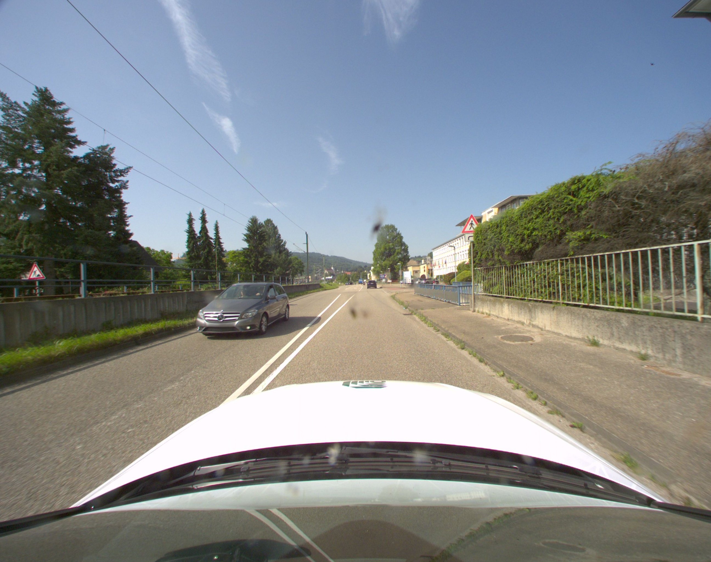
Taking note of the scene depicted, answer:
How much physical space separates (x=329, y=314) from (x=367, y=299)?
35.5 feet

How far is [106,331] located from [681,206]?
1241 centimetres

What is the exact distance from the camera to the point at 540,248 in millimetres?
6703

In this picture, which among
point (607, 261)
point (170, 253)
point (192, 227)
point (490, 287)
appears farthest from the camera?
point (170, 253)

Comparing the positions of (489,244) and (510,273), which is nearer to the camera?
(510,273)

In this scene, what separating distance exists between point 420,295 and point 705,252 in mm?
18870

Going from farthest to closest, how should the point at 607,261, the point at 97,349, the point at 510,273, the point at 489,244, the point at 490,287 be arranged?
the point at 490,287
the point at 489,244
the point at 510,273
the point at 97,349
the point at 607,261

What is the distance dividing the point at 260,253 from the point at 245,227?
7.19 meters

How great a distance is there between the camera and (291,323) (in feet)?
33.5

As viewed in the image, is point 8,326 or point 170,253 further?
point 170,253

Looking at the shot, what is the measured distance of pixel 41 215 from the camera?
20524 mm

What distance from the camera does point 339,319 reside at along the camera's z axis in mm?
11141

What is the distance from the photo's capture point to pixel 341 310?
1461 centimetres

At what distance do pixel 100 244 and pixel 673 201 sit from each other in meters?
32.5

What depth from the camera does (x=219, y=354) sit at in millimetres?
5861

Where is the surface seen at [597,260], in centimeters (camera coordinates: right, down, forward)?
(458, -36, 514)

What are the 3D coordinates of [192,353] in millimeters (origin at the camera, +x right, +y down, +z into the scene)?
(-3798, 1646, 6021)

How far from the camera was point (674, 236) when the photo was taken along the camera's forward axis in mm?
3961

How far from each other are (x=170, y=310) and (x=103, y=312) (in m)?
2.71

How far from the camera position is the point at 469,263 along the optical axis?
37.0 feet

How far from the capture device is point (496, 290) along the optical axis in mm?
9319

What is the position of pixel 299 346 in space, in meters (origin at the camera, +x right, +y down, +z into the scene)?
(-1.48, 1.60, 6.45)

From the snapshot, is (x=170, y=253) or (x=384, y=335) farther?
(x=170, y=253)
